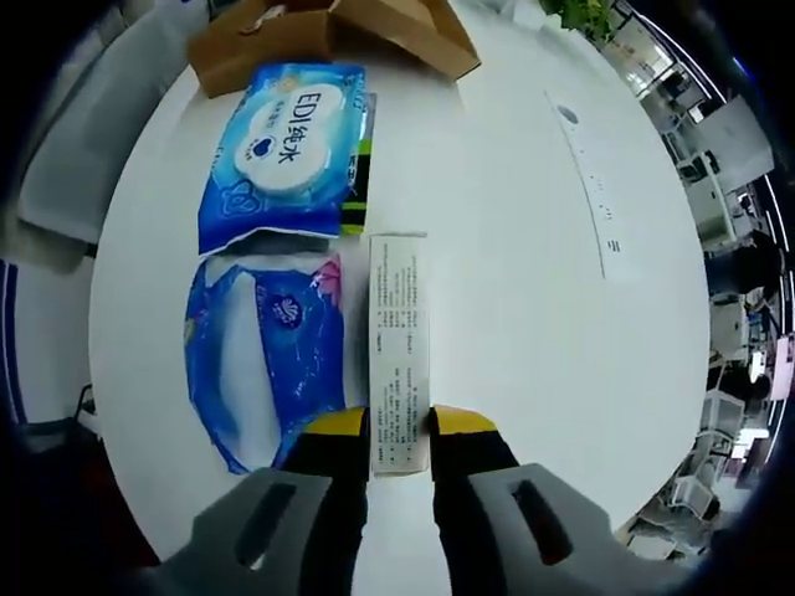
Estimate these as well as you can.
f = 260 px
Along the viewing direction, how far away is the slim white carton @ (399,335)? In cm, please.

About 11.8 cm.

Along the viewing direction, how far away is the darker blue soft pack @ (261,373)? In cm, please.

About 10.6 cm.

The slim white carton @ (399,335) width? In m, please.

About 0.027 m.

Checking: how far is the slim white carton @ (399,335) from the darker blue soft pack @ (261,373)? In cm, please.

About 6.8 cm.

